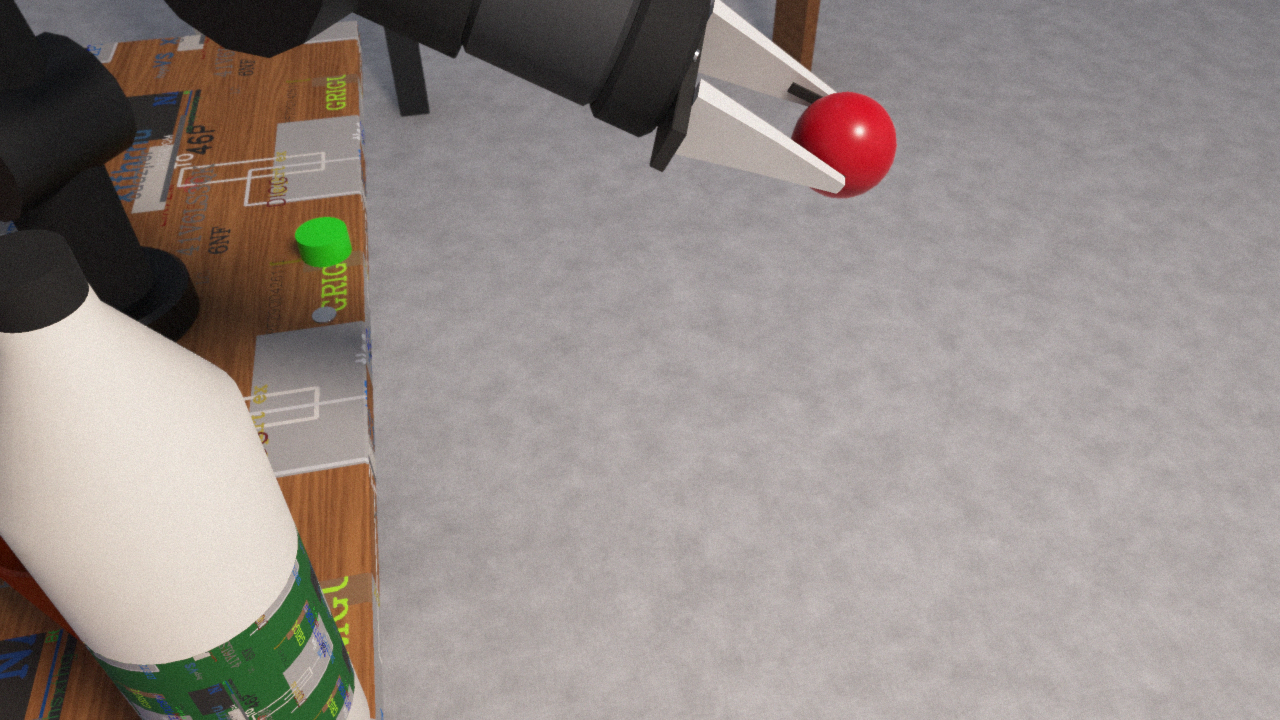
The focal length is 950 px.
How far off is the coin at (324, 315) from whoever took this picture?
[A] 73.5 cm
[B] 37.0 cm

A

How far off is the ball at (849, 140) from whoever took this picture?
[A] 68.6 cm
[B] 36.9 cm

B

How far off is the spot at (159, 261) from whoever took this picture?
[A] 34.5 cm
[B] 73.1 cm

B

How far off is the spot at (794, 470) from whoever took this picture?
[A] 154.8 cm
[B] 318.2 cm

A

